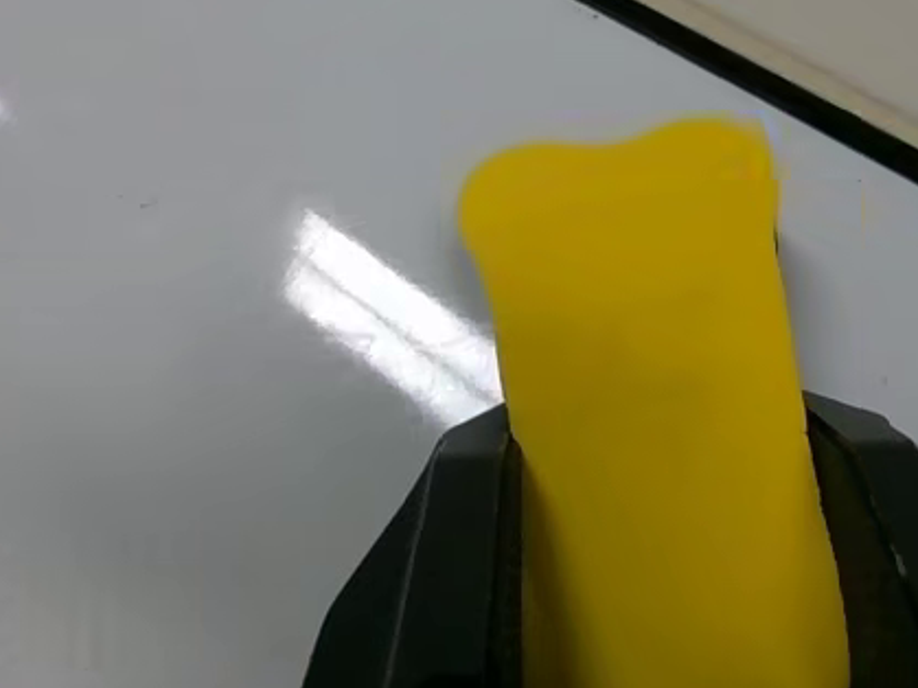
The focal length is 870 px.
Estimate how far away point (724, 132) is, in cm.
10.0
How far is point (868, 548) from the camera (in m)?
0.074
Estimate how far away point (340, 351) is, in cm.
11.3
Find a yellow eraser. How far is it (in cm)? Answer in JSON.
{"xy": [680, 583], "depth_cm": 8.3}
